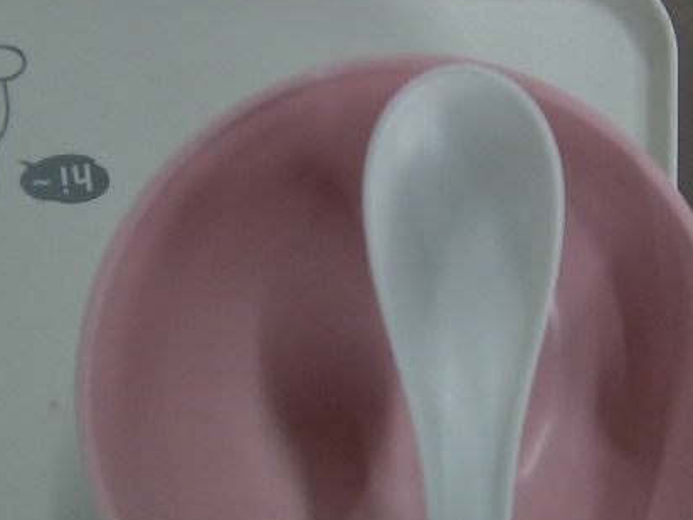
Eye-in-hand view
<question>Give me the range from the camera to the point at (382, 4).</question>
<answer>26.0 centimetres</answer>
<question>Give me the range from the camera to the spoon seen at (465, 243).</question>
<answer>15.8 centimetres</answer>
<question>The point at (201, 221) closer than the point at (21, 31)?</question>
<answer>yep</answer>
